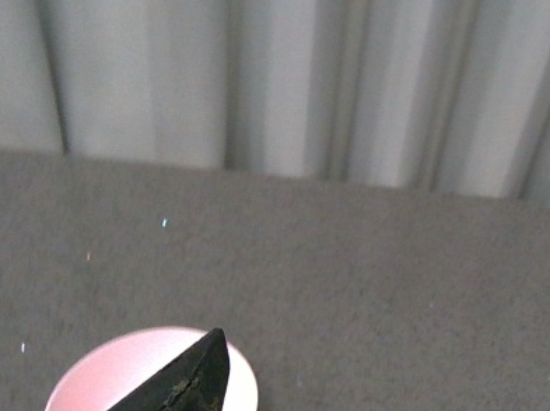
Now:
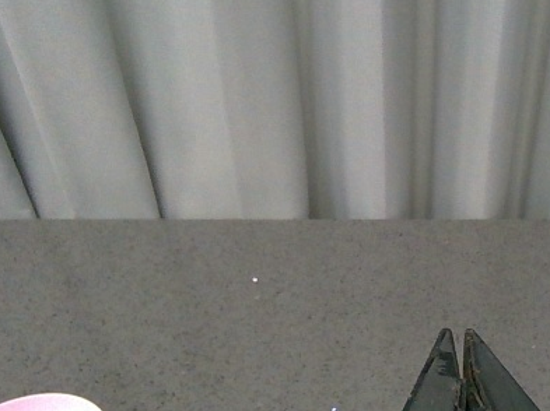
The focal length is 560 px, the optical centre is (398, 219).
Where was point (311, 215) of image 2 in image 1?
[227, 167]
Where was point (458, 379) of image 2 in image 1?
on the gripper
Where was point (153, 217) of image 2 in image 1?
[57, 151]
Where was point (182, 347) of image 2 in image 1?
[83, 281]
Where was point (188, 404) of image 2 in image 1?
[87, 336]
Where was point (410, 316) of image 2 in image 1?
[318, 269]
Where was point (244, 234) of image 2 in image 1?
[155, 178]
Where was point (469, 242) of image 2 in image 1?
[380, 207]
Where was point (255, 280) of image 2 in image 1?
[165, 223]
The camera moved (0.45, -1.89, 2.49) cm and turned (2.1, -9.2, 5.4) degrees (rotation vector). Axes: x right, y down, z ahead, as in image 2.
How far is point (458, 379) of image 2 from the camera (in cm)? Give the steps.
Match in image 1: it moves with the camera, so can't triangulate
Estimated depth ≈ 8.4 cm
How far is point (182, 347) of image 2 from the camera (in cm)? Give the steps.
Match in image 1: (83, 281)
Lens distortion: small
Without the rotation = (83, 281) rotated by (-2.1, 9.2, -5.4) degrees = (198, 320)
Disparity in y = 320 - 347 = -27 px
Pixels from centre = 320 - 219 = 101 px
Depth = (focal length × move down - pixels from centre × move ahead) / disparity = (560 × (-1.89) - 101 × 2.49) / (-27) = (-1058.4 - 251.49) / (-27) = -1309.89 / (-27) = 48.5 cm
